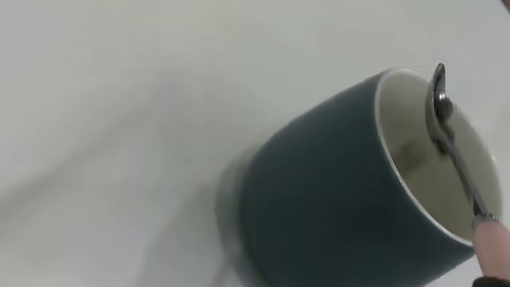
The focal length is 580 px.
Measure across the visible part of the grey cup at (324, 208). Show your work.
Physical size ~ 9.6 cm
Endpoints: (242, 236), (454, 166)
Size in the image = sqrt((454 - 242)**2 + (236 - 166)**2) = 223 px
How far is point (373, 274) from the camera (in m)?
0.224
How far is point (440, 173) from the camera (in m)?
0.246
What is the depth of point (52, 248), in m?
0.202
